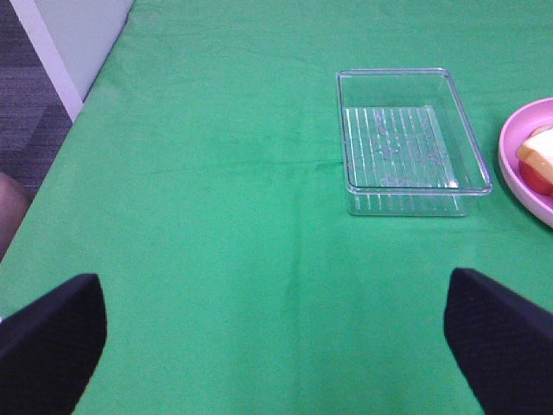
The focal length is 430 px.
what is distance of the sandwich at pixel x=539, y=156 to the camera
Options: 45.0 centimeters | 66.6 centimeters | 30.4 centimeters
45.0 centimeters
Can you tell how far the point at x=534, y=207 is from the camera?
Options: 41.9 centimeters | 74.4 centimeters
41.9 centimeters
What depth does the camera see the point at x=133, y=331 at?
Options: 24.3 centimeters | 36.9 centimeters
36.9 centimeters
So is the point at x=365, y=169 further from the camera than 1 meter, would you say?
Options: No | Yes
No
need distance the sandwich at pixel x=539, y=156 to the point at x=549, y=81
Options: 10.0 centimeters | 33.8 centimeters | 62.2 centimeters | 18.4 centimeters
18.4 centimeters
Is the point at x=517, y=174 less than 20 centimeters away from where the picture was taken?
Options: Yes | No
No
